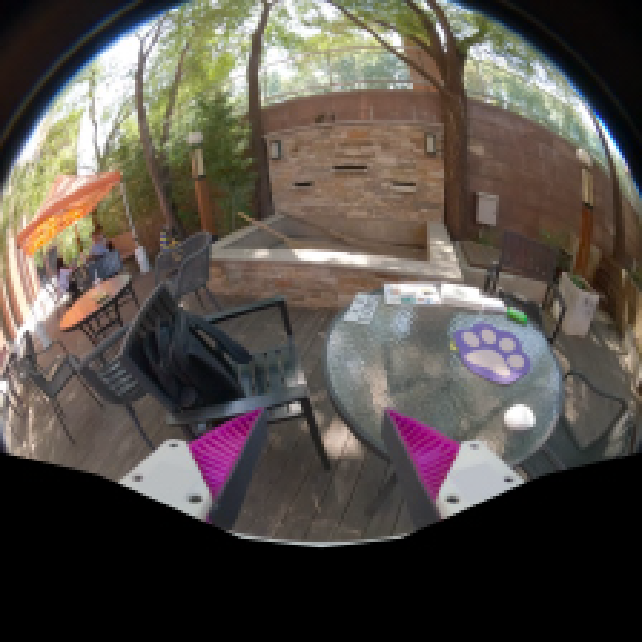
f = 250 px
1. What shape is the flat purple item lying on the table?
A paw print
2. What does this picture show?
A gripper faces an outdoor wooden patio with dark chairs, a glass-topped table holding a few items, a stone wall feature, trees and an orange umbrella.
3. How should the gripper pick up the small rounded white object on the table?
Close the fingers gently around its sides so that it doesn't roll or slip away.
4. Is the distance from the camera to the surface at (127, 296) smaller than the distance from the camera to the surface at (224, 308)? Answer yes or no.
No.
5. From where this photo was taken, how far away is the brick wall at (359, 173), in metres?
3.03 m.
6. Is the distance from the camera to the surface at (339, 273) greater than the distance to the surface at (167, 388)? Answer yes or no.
Yes.
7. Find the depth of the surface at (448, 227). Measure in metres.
2.93 m.
